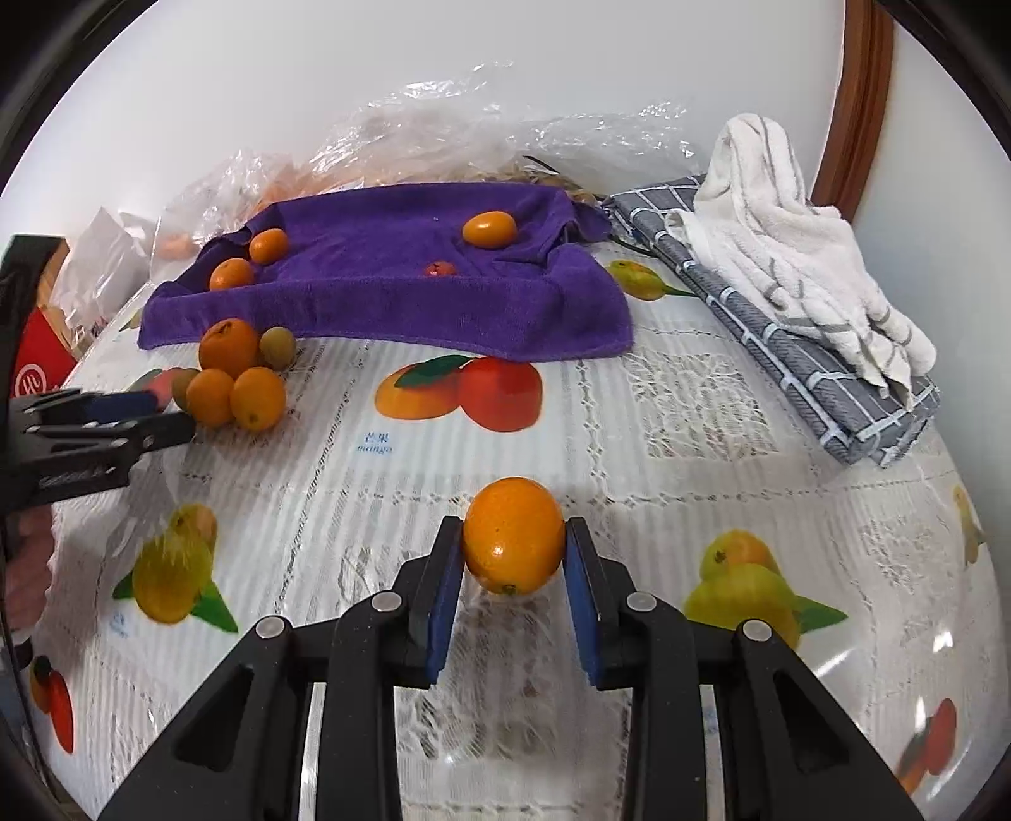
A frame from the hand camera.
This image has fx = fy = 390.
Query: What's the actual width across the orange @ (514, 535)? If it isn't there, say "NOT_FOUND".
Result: The orange @ (514, 535) is approximately 1.1 in in width.
